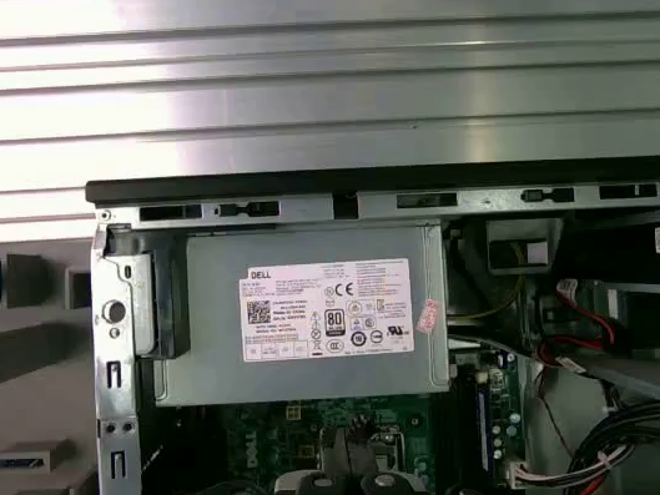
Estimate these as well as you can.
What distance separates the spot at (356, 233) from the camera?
0.224 m
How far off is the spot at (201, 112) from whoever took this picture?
0.382 m
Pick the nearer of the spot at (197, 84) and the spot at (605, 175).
the spot at (605, 175)
